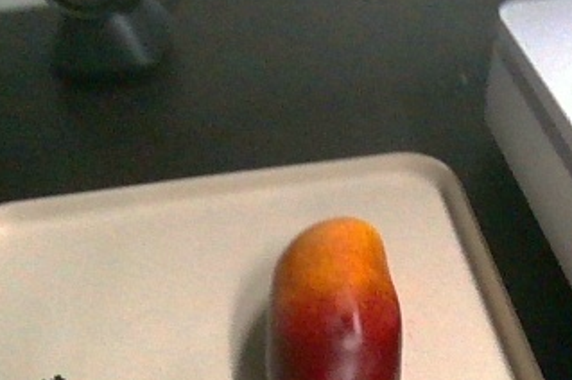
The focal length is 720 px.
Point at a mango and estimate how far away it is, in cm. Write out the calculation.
Pixel: (332, 314)
Edge pixels: (268, 332), (400, 332)
Apparent size = 400 - 268 = 132 px
Actual size ≈ 5.6 cm
Depth = focal length × actual size / apparent size = 720 × 5.6 / 132 = 30.5 cm
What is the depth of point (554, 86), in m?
0.35
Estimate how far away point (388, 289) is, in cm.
31.6
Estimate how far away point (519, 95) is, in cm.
38.4
